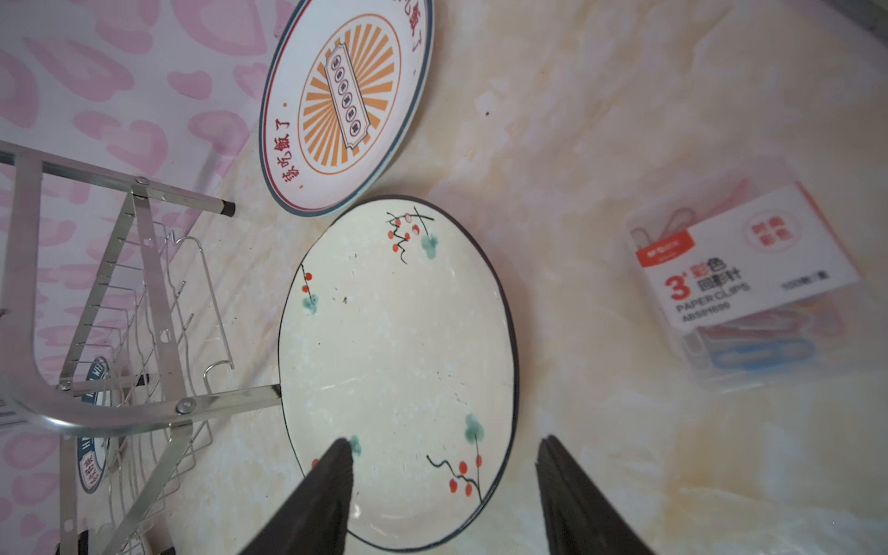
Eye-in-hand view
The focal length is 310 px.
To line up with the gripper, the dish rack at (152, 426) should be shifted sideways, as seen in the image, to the right.
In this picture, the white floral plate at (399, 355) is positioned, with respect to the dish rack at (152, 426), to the right.
